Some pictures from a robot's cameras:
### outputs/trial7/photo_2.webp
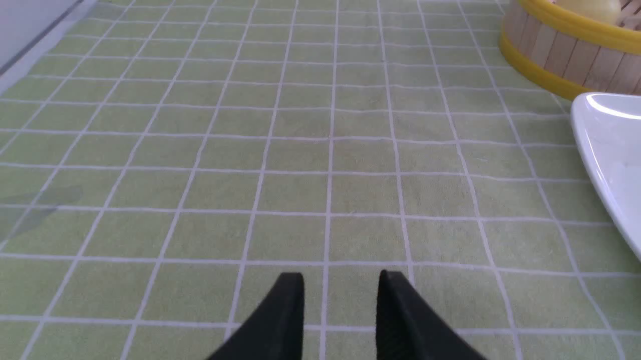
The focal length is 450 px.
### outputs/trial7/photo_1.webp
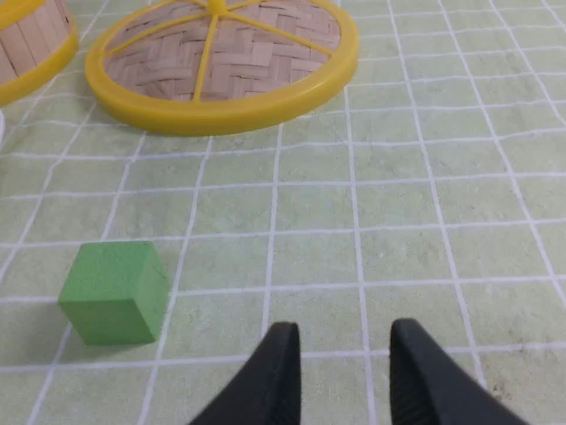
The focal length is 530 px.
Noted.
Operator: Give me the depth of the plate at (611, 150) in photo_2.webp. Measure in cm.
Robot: 32.4
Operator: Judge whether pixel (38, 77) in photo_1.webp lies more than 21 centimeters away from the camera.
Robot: yes
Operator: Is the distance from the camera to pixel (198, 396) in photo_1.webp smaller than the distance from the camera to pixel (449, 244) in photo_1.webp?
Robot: yes
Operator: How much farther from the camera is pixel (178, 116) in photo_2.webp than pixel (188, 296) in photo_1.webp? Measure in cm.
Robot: 8.9
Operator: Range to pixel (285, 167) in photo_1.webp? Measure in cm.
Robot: 34.7
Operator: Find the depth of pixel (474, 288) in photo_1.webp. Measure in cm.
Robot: 26.3
